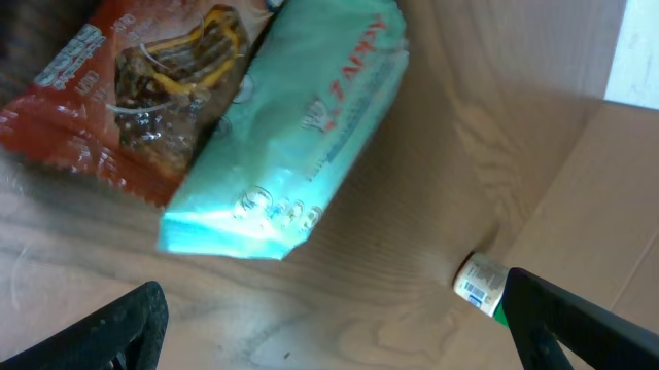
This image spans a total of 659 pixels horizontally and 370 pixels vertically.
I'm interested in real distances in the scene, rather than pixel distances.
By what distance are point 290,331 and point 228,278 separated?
0.09 m

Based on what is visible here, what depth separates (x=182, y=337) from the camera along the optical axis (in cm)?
16.7

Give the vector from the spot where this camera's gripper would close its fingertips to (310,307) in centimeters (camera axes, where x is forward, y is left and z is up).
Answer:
(14.1, 1.1, -5.3)

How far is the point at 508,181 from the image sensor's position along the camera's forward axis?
1.429 feet

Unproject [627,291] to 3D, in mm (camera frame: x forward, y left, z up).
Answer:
(531, -483, -174)

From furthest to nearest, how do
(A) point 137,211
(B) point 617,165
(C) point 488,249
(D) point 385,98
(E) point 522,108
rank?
(B) point 617,165, (C) point 488,249, (E) point 522,108, (D) point 385,98, (A) point 137,211

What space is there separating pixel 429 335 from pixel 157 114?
517 mm

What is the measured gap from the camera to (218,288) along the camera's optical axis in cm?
16.9

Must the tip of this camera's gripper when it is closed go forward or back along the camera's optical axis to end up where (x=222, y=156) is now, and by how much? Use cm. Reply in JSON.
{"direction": "forward", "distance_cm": 2.2}

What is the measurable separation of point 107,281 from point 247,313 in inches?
3.33

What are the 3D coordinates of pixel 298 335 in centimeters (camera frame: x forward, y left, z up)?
(24.1, 2.0, -11.0)

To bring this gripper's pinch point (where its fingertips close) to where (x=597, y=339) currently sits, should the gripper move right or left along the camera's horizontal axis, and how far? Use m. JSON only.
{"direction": "right", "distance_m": 0.052}

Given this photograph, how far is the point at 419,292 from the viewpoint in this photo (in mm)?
382

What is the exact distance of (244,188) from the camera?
0.372ft

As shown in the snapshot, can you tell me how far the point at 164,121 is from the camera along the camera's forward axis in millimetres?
95

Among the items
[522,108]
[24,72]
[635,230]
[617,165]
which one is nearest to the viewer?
[24,72]

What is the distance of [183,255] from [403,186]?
164 mm

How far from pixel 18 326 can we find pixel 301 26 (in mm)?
143

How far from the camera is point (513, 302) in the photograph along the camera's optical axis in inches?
3.58

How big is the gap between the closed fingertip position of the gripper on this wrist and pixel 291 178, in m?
0.05

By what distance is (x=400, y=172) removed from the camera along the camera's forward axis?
24.2cm

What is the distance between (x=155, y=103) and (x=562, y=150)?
2.246ft

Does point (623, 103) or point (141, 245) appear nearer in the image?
point (141, 245)

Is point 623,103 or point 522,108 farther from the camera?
point 623,103

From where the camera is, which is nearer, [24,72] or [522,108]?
[24,72]

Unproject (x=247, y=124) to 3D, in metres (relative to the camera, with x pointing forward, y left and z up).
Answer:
(0.120, 0.028, 0.021)

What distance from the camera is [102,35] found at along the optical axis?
82 millimetres
